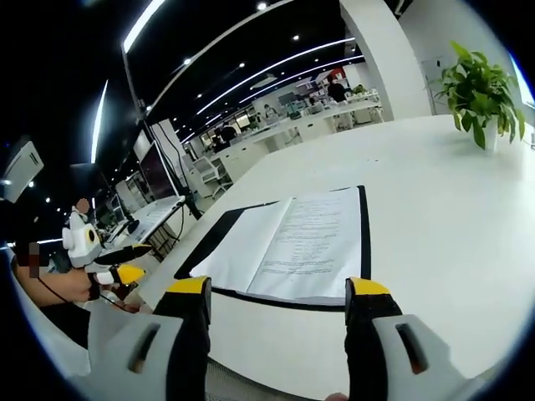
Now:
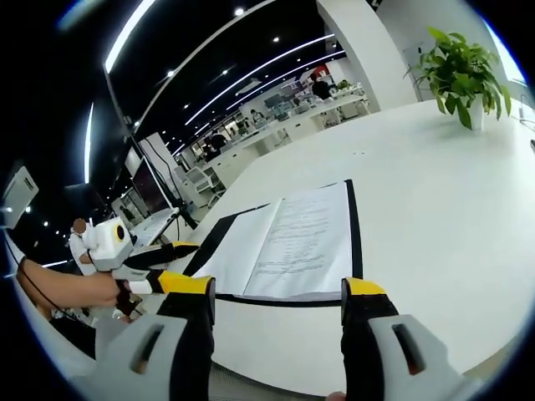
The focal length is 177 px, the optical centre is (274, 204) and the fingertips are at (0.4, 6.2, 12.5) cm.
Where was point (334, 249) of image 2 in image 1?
[344, 254]
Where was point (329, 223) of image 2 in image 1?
[340, 227]
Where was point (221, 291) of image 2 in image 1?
[224, 286]
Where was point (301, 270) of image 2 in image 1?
[309, 272]
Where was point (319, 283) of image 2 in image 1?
[328, 287]
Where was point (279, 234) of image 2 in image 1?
[288, 233]
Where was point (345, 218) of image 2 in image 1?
[356, 224]
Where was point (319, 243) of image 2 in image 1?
[329, 247]
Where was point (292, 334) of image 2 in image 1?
[296, 336]
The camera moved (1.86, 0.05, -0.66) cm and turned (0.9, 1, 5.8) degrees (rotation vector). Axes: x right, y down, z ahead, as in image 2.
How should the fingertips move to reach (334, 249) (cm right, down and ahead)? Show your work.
Match in image 1: (344, 254)
Lens distortion: too large to triangulate
Estimated depth: about 26.4 cm
Right of the camera: about 9.6 cm
Down from the camera: about 7.2 cm
Offset = (right, down, depth) - fingertips = (9.6, 7.2, 26.4) - (0.4, 6.2, 12.5) = (9.2, 1.0, 13.9) cm
Would closing now pinch that exact spot? no
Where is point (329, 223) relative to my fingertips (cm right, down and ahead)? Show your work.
Match in image 1: (340, 227)
Lens distortion: too large to triangulate
Estimated depth: about 32.7 cm
Right of the camera: about 10.6 cm
Down from the camera: about 3.7 cm
Offset = (right, down, depth) - fingertips = (10.6, 3.7, 32.7) - (0.4, 6.2, 12.5) = (10.2, -2.5, 20.2) cm
Would closing now pinch that exact spot? no
